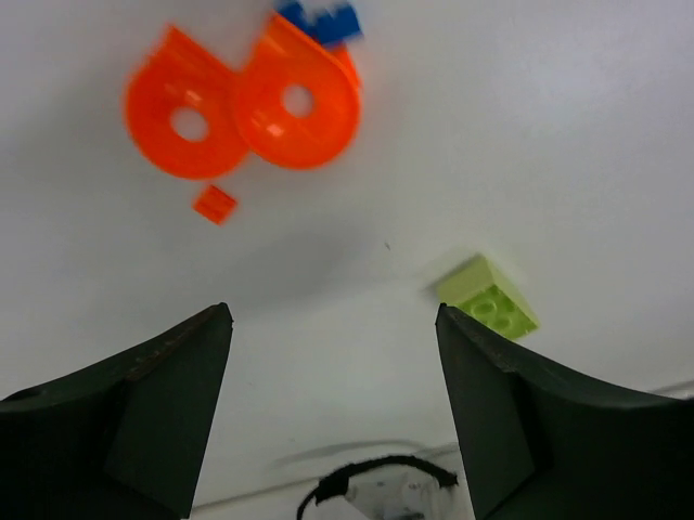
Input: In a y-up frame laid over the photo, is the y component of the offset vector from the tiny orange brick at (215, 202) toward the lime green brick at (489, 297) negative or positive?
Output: negative
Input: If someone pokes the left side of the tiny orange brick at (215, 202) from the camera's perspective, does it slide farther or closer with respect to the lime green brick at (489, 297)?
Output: closer
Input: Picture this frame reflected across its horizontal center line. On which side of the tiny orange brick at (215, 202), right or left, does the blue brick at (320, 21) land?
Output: right
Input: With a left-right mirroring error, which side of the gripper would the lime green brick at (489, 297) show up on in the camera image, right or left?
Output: left
